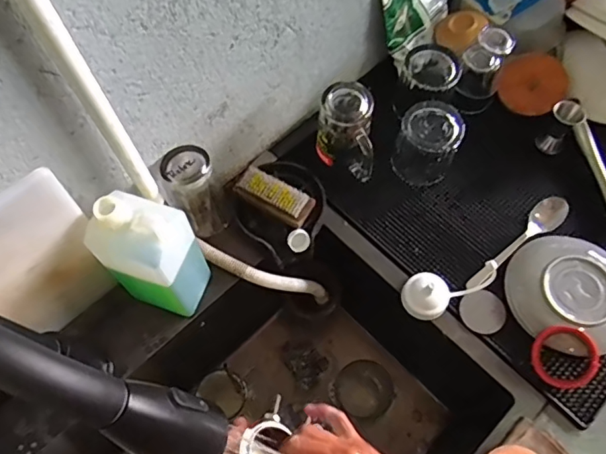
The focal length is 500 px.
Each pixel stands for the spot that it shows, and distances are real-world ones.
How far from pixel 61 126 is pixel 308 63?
14.22 inches

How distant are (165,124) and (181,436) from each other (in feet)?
1.17

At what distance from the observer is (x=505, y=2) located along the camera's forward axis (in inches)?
32.39

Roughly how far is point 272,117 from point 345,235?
0.20 meters

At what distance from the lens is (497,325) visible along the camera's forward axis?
64.6 cm

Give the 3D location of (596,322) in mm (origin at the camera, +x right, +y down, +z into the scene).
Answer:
(359, 117, 617)

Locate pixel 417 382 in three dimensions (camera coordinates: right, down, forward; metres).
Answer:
(0.188, 0.254, 0.825)

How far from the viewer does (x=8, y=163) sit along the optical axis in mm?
450

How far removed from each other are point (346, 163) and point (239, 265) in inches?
8.31

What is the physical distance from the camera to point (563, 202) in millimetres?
684

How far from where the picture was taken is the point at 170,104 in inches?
21.76

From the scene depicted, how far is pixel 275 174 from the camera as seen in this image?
2.371 ft

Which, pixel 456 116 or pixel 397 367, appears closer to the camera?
pixel 456 116

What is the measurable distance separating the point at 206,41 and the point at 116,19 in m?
0.11

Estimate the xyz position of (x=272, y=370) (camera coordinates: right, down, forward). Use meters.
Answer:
(-0.052, 0.244, 0.857)

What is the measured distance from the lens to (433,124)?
0.68 m

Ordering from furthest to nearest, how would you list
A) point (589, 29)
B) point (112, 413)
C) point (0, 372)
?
point (589, 29), point (112, 413), point (0, 372)

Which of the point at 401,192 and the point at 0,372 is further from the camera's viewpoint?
the point at 401,192

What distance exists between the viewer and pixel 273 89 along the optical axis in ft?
2.23

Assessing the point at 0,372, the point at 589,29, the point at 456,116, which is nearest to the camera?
the point at 0,372

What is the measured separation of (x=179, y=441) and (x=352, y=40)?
0.60 meters

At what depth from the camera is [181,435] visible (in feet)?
1.08

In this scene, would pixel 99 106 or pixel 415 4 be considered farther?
pixel 415 4
